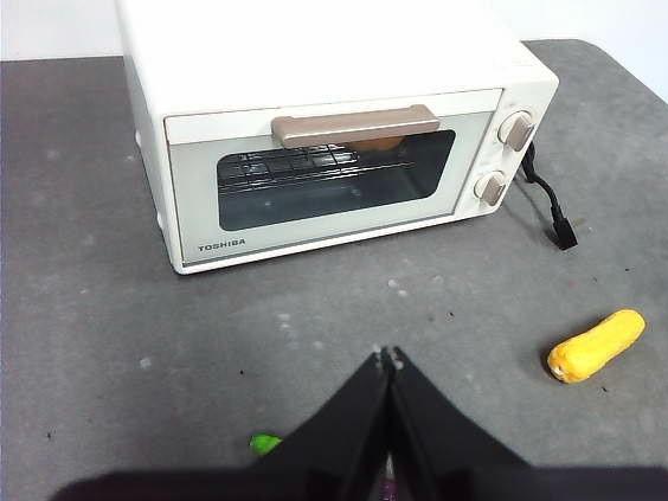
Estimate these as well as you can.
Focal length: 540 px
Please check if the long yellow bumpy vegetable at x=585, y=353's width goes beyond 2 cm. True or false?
True.
